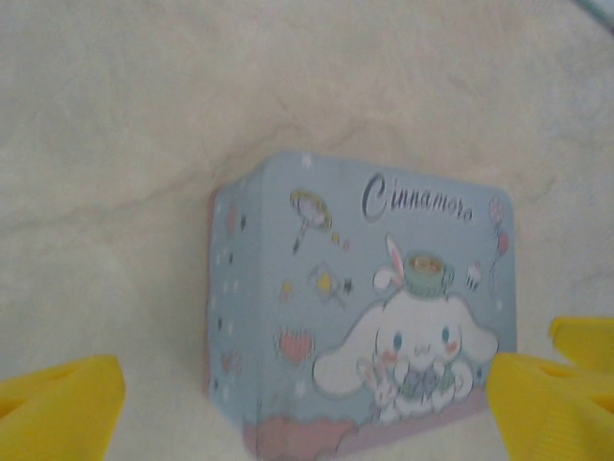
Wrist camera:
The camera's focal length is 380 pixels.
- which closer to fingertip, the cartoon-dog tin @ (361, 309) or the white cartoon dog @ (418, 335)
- The cartoon-dog tin.
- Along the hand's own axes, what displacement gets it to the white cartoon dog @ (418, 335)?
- Right 5.7 cm; down 5.5 cm; forward 7.6 cm.
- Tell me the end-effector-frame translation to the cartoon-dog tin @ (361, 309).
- Right 2.6 cm; down 3.2 cm; forward 6.7 cm.
